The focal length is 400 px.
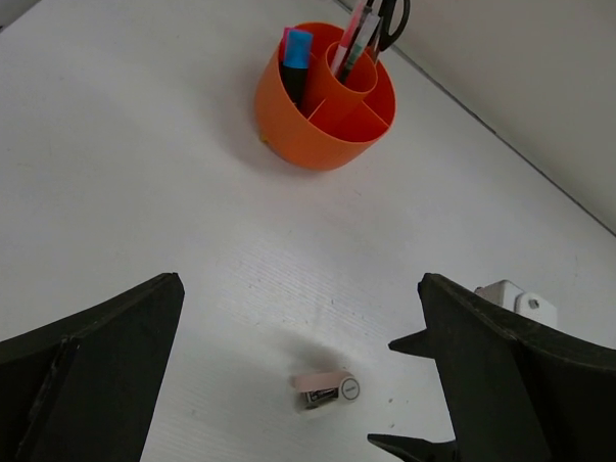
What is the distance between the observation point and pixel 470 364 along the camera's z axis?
10.2cm

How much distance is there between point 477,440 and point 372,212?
429 millimetres

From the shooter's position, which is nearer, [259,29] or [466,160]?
[259,29]

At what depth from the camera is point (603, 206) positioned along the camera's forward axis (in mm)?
755

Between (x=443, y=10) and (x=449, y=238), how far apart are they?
339 millimetres

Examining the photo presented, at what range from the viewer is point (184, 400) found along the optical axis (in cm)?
35.9

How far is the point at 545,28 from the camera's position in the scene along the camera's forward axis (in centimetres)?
55.0

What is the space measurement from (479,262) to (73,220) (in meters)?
0.517

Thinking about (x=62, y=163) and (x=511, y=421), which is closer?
(x=511, y=421)

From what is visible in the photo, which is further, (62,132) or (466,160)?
(466,160)

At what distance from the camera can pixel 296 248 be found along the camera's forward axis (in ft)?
1.491

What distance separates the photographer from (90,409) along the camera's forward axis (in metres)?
0.091

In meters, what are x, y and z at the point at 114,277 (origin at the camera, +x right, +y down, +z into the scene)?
(-0.175, 0.042, 0.364)

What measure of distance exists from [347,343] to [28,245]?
32.4 cm

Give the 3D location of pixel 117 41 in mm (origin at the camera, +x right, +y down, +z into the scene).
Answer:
(-204, -203, 432)

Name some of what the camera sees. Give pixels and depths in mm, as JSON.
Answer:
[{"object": "black-handled scissors", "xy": [390, 7], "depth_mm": 432}, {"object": "orange tub", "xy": [324, 109], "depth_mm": 428}, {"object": "blue-capped highlighter", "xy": [292, 58], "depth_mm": 395}, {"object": "red pen", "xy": [351, 33], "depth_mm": 401}]

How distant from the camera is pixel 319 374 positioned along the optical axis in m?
0.401

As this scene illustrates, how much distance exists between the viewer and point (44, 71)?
1.278ft
